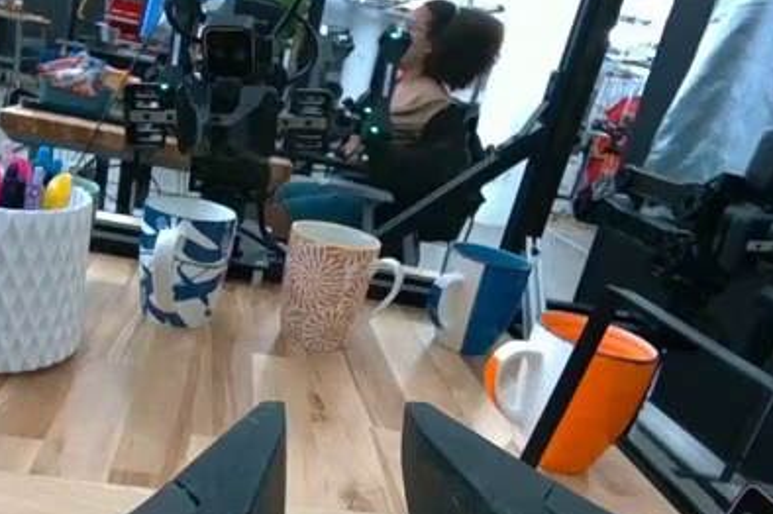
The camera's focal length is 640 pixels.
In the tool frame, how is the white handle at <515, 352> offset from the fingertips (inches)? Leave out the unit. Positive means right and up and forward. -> (5.9, -4.9, 13.2)
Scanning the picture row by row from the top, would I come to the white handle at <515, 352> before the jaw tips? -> yes
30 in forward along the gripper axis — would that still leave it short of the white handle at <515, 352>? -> no
